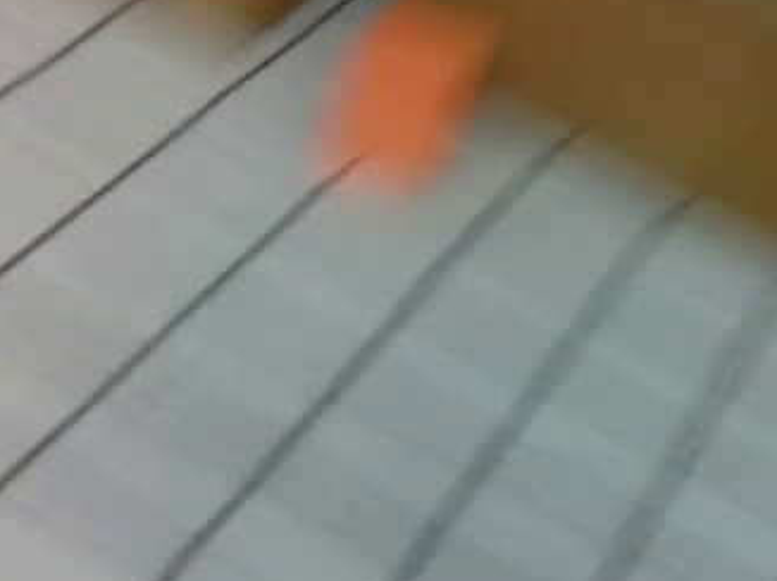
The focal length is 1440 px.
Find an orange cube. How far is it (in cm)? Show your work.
Location: (406, 91)
Edge pixels: (365, 179), (445, 3)
Apparent size = sqrt((445 - 365)^2 + (179 - 3)^2) = 193 px
Real size ≈ 6.3 cm
Depth = focal length * real size / apparent size = 1440 * 6.3 / 193 = 47.0 cm
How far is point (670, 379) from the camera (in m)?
0.454
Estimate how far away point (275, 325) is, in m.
0.424
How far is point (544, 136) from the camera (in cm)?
50.9
